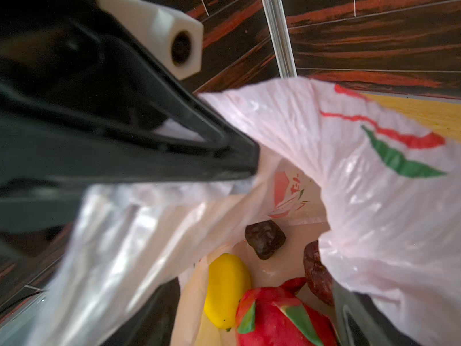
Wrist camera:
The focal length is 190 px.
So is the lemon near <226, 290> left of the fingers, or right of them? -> Easy: left.
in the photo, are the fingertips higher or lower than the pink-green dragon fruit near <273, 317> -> The fingertips are higher in the photo.
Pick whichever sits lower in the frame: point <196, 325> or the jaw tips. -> In the frame, point <196, 325> appears lower than the jaw tips.
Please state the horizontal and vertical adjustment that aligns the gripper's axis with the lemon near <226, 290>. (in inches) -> In gripper coordinates, pointing the fingers straight at the lemon near <226, 290> calls for a shift of 1.3 inches to the left and 5.9 inches down.
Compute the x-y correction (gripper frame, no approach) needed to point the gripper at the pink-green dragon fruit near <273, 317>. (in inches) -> Move the gripper 0.7 inches to the right and 4.1 inches down.
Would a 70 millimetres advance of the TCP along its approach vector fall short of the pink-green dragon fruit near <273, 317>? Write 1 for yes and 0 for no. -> 0
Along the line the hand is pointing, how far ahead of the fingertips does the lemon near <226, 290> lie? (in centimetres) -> It's 9.3 centimetres.
